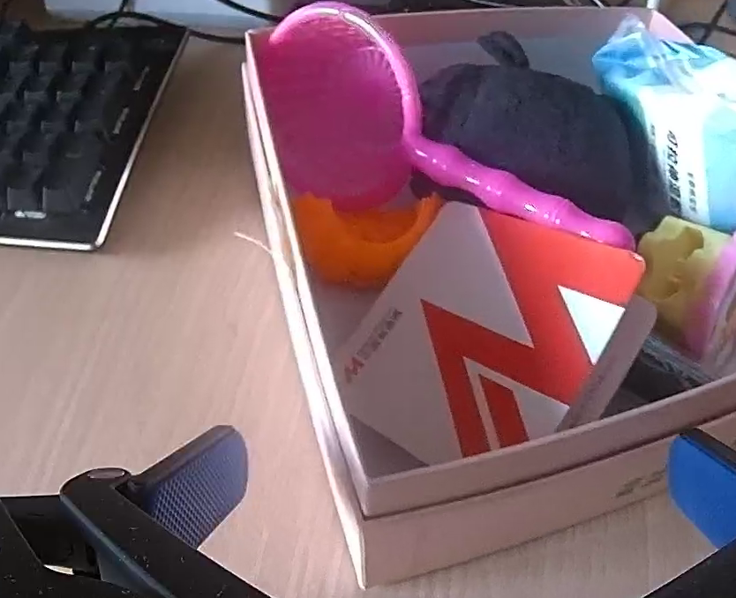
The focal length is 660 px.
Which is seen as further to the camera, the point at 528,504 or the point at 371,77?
the point at 371,77

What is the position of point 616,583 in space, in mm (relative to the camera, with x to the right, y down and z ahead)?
(73, 87, 178)

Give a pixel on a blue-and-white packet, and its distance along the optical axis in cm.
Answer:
(702, 133), 19.7 cm

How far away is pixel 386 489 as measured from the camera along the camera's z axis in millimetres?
131

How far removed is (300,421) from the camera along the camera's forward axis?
0.216 m

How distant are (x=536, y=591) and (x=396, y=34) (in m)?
0.210

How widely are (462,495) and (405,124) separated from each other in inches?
5.32

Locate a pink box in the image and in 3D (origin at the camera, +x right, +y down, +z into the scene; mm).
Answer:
(631, 459), at (64, 41, 152)

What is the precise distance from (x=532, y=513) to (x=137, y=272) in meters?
0.176

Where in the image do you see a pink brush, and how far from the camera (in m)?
(340, 107), 0.237 m

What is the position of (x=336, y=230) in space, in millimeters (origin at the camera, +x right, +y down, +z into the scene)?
(-10, -22, 219)

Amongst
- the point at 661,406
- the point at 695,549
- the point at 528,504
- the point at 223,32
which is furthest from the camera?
the point at 223,32

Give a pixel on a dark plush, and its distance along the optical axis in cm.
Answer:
[534, 124], 22.2 cm

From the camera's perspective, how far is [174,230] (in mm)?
271

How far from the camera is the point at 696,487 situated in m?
0.110

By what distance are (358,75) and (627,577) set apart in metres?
0.196

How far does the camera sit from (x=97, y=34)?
0.981 ft

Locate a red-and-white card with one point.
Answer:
(481, 345)

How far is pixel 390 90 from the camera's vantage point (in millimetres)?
233

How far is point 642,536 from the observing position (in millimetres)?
187

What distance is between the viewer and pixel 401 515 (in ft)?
0.467

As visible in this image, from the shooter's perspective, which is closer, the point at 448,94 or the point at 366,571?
the point at 366,571
